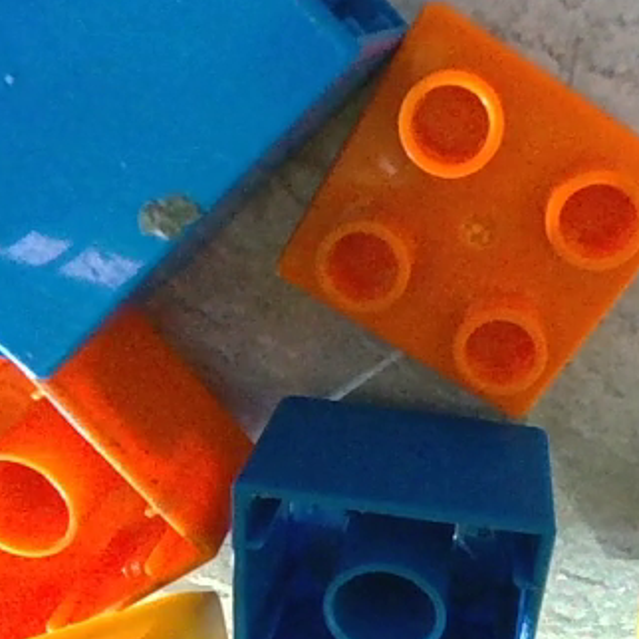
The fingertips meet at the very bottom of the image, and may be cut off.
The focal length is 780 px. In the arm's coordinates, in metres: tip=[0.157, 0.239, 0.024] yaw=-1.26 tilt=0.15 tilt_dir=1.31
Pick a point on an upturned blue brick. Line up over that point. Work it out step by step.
Upturned blue brick: pixel (393, 580)
Spot straight below the gripper: (434, 625)
Gap right in the picture ≈ -0.005 m
Gap up in the picture ≈ 0.008 m
Picture right, in the arm's axes = (cos(yaw), sin(yaw)) = (cos(-1.26), sin(-1.26)) = (0.306, -0.952)
Picture up, in the arm's axes = (-sin(yaw), cos(yaw)) = (0.952, 0.306)
Move = gap right × picture right + gap up × picture up = -0.005 × (0.306, -0.952) + 0.008 × (0.952, 0.306) = (0.006, 0.007) m
New position = tip + move = (0.157, 0.239) + (0.006, 0.007) = (0.163, 0.246) m
Length of the move = √(0.006² + 0.007²) = 0.009 m
Lined up to begin with (within 0.02 m)? 0.009 < 0.02, so yes
